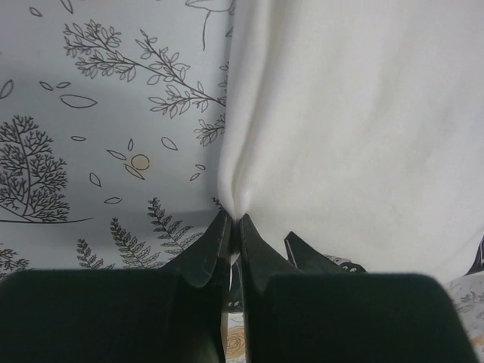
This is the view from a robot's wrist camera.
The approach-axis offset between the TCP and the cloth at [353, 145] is 0.9 in.
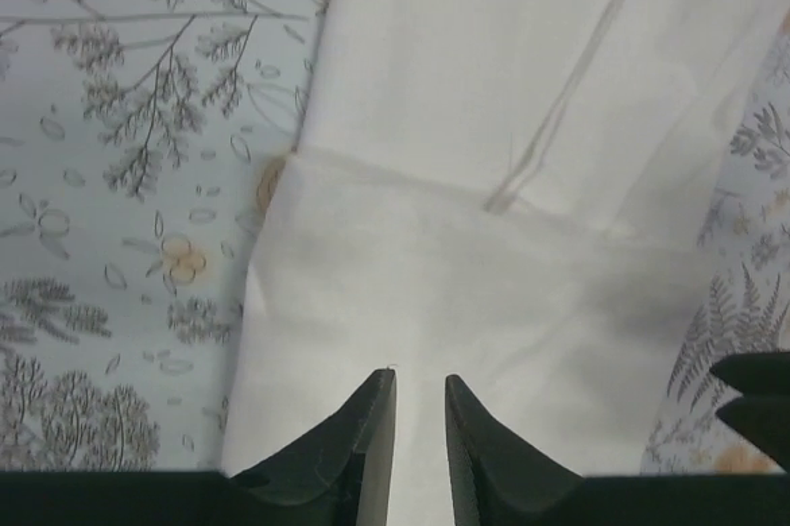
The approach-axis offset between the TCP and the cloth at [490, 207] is 4.4 in.
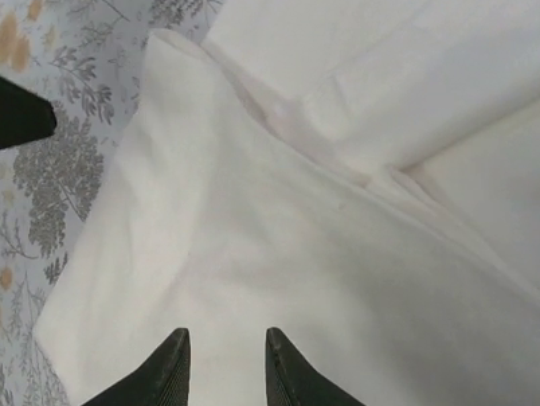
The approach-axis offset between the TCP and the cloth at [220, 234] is 3.9 in.
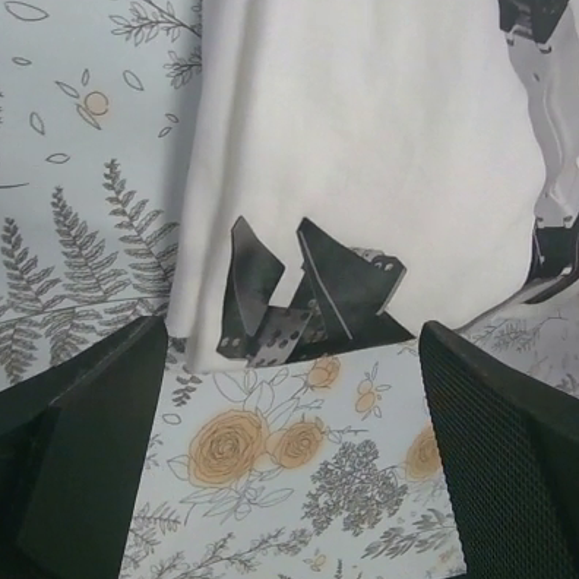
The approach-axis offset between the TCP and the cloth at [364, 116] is 3.9 in.
